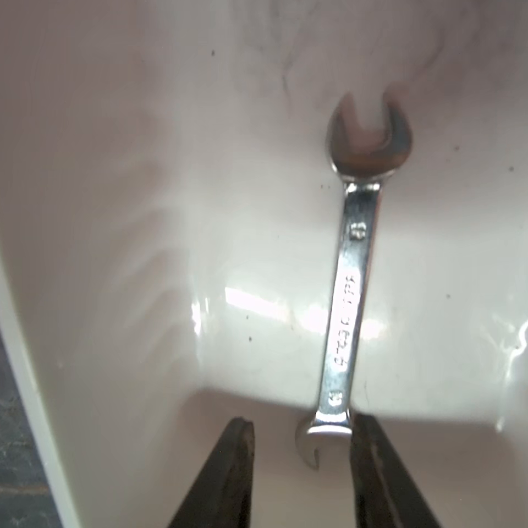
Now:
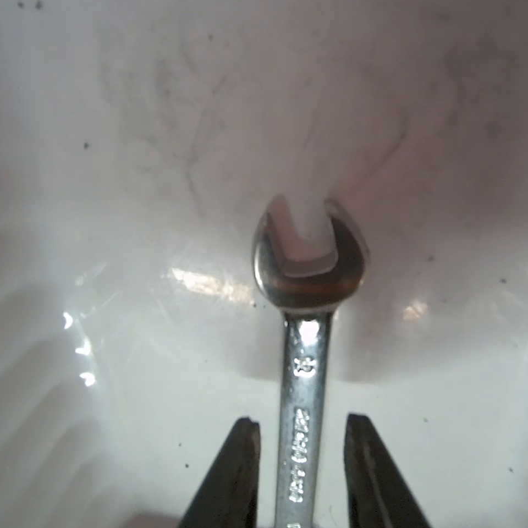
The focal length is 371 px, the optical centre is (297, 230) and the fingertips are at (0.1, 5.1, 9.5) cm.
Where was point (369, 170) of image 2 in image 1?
[415, 74]
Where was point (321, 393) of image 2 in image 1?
[369, 257]
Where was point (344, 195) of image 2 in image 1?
[396, 94]
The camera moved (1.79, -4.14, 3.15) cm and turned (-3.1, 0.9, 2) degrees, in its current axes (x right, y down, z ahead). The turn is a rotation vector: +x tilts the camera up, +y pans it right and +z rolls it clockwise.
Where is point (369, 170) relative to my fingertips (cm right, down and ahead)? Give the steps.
Same point in image 1: (415, 74)
Lens distortion: small
With the camera's turn undone = (415, 74) rotated by (3.1, -0.9, -2) degrees = (406, 47)
Shift in y = 47 - 170 = -123 px
Pixels from centre = 47 - 230 = -183 px
Depth = (focal length × move down - pixels from centre × move ahead) / shift = (371 × (-4.14) - (-183) × 3.15) / (-123) = (-1535.94 - (-576.45)) / (-123) = -959.49 / (-123) = 7.8 cm
Right of the camera = (x - centre x) × depth / focal length = (369 - 297) × 7.8 / 371 = 1.5 cm
Down from the camera = (y - centre y) × depth / focal length = (170 - 230) × 7.8 / 371 = -1.3 cm
From the fingertips = (right, down, depth) - fingertips = (1.5, -1.3, 7.8) - (0.1, 5.1, 9.5) = (1.4, -6.4, -1.7) cm
Is that point where the fingertips would close? no
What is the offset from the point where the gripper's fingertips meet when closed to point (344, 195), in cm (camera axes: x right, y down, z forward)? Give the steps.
Same point in image 1: (396, 94)
Lens distortion: small, but non-square pixels can throw off triangulation
Depth by eye ≈ 8.9 cm
Right of the camera = (x - centre x) × depth / focal length = (344 - 297) × 8.9 / 371 = 1.1 cm
Down from the camera = (y - centre y) × depth / focal length = (195 - 230) × 8.9 / 371 = -0.8 cm
From the fingertips = (right, down, depth) - fingertips = (1.1, -0.8, 8.9) - (0.1, 5.1, 9.5) = (1.0, -5.9, -0.6) cm
Is that point where the fingertips would close? no
